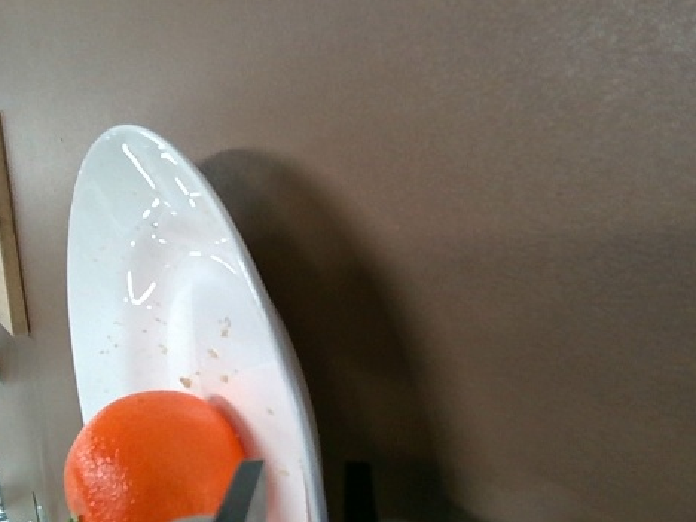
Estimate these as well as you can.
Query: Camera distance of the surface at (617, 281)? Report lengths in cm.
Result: Roughly 10.4 centimeters
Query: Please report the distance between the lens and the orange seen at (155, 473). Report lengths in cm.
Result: Roughly 18.2 centimeters
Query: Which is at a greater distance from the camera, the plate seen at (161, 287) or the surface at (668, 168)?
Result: The plate seen at (161, 287)
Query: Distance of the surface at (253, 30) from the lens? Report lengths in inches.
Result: Roughly 7.5 inches
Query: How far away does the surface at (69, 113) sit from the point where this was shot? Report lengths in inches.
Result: Roughly 14.9 inches
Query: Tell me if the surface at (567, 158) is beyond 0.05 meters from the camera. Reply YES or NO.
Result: YES
